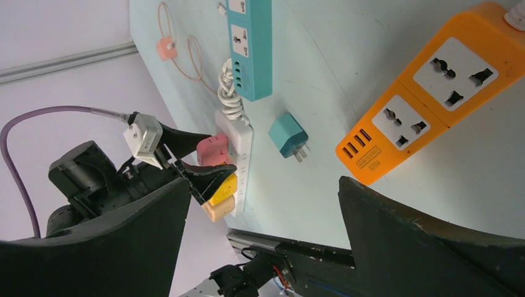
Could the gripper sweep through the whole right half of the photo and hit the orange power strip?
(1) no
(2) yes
2
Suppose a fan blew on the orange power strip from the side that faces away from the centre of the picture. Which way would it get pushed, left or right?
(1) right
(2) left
2
